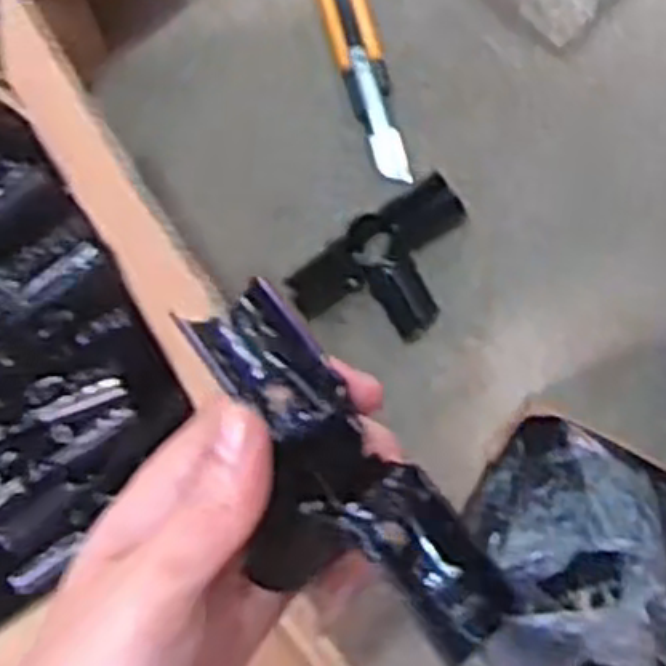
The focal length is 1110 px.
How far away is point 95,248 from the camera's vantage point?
2.062 feet

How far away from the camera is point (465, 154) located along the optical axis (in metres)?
0.757

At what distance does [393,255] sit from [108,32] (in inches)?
10.50

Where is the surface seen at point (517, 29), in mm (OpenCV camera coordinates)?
(129, -212, 750)

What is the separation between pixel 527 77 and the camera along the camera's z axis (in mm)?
747

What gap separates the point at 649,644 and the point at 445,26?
17.13 inches

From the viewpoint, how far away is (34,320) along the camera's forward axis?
0.623 meters

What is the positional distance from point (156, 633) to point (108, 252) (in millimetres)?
337

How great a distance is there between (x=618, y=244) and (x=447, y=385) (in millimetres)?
152

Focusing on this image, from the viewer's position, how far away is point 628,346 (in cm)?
74.8

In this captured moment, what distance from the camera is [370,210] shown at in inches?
30.00

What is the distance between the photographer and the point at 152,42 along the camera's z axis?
2.624 ft

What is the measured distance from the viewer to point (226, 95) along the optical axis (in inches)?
30.84

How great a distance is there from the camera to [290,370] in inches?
13.97

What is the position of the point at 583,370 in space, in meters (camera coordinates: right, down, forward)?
(0.171, 0.025, 0.755)

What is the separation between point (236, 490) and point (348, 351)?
1.478 feet

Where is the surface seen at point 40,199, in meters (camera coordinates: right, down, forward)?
(-0.169, -0.080, 0.660)
